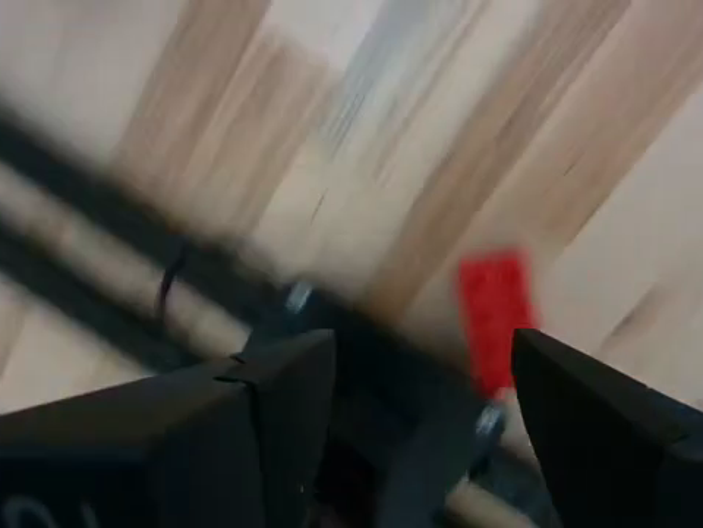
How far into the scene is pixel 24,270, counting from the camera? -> Approximately 10.0 in.
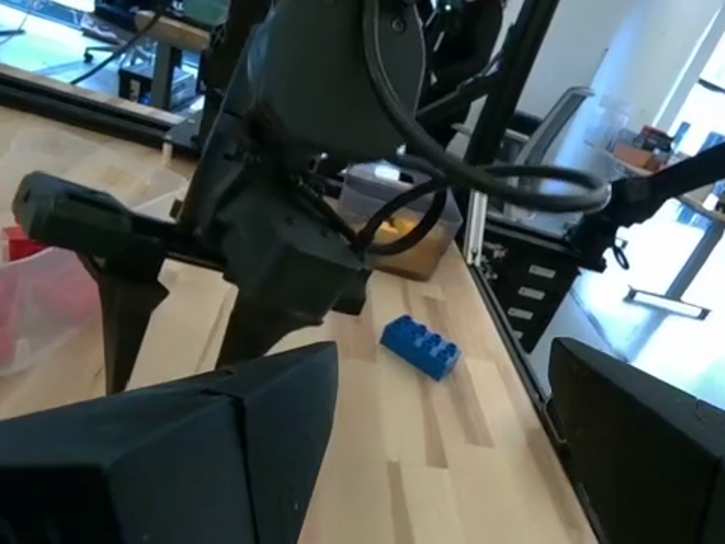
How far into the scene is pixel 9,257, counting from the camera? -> Approximately 14.0 in.
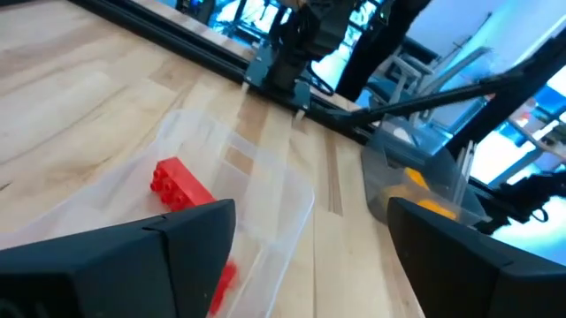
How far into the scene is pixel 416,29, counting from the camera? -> Approximately 155.2 in.
